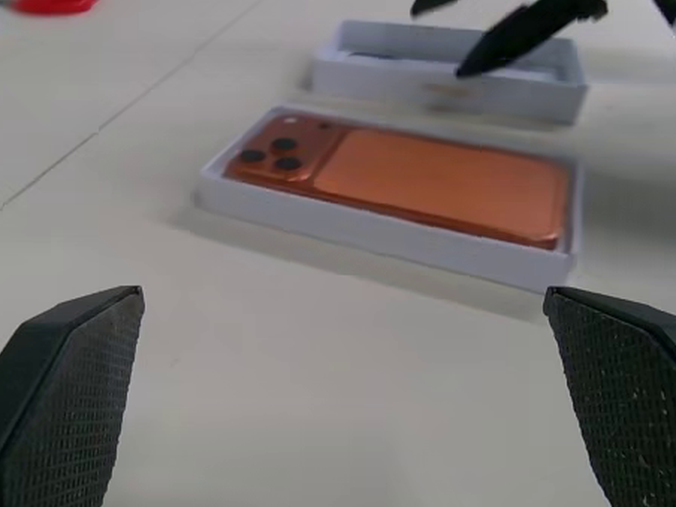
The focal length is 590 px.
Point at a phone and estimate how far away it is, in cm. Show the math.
Pixel: (501, 195)
Opposite edges: (245, 144), (565, 208)
Size in pixels = √((565 - 245)² + (208 - 144)²) = 326 px
Real size ≈ 16.1 cm
Depth = focal length × real size / size in pixels = 590 × 16.1 / 326 = 29.1 cm
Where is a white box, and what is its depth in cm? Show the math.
Pixel: (551, 87)
Opposite edges: (319, 53), (586, 83)
Size in pixels = √((586 - 319)² + (83 - 53)²) = 269 px
Real size ≈ 18.6 cm
Depth = focal length × real size / size in pixels = 590 × 18.6 / 269 = 40.8 cm
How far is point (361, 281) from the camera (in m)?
0.252
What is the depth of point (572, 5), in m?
0.330
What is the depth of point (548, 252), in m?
0.242
